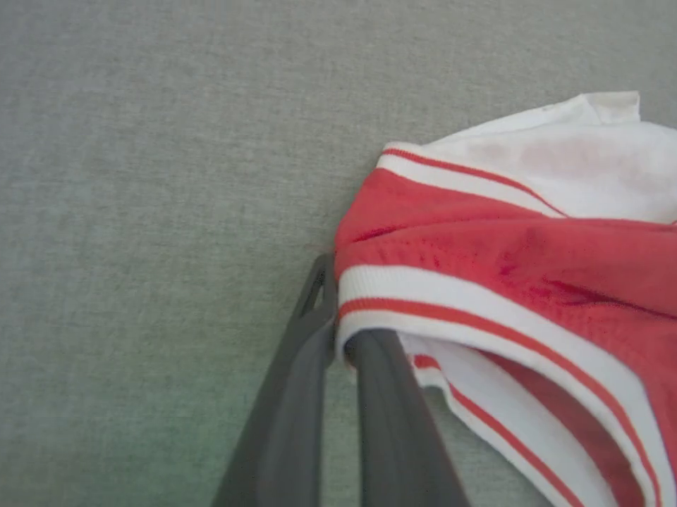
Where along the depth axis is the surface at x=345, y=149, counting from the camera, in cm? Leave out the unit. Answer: 13.1
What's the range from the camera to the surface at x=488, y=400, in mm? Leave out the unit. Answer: 126
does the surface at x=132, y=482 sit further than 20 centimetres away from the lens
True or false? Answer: False
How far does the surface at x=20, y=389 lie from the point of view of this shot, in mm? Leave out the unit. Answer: 96
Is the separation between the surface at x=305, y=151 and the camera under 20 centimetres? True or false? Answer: True
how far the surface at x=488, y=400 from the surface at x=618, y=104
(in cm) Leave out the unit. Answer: 15.6
